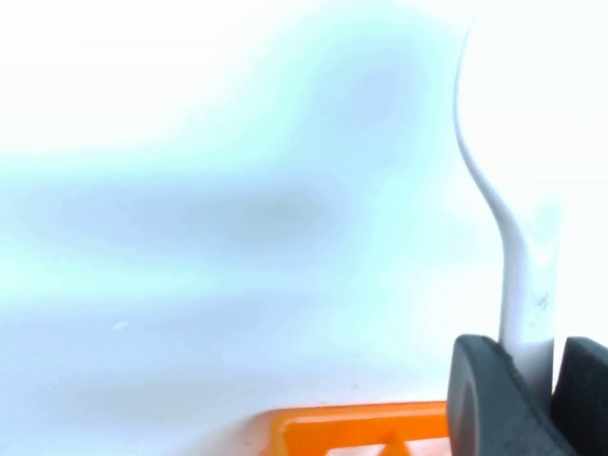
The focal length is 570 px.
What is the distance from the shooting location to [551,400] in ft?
0.369

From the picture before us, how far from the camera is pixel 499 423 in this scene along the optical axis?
3.18 inches

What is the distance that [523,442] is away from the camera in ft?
0.251

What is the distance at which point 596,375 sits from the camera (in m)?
0.097

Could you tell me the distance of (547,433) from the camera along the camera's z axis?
3.08 inches
